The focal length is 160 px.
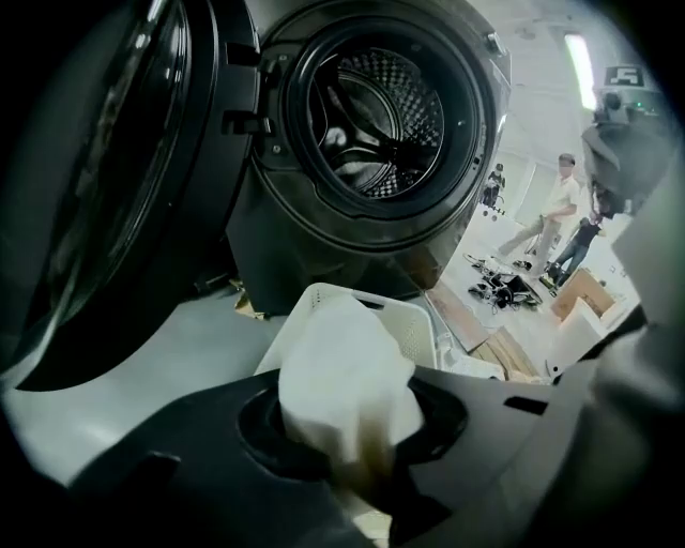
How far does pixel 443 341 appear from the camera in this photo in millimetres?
399

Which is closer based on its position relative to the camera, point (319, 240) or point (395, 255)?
point (319, 240)

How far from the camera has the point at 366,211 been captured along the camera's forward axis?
0.287 metres

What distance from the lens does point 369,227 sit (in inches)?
12.20

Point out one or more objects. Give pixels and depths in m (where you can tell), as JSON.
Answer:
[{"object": "bunched white cloth", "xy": [343, 375]}, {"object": "basket", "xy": [419, 319], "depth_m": 0.299}]

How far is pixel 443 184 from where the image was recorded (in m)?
0.309

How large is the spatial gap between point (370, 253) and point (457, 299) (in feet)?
1.581

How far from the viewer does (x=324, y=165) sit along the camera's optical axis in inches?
8.49

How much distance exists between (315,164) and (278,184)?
0.062 metres

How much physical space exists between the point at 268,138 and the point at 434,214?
0.357 metres

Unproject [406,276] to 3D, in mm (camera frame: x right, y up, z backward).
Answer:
(177, -3, -452)

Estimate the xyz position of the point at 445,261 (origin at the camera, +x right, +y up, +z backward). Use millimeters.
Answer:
(323, 45, -470)

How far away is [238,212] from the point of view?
0.711 ft

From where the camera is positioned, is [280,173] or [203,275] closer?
[280,173]

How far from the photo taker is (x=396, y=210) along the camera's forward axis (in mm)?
305

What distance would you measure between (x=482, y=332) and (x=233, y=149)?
29.74 inches

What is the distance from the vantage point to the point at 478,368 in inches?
12.85

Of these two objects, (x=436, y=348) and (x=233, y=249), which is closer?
(x=233, y=249)
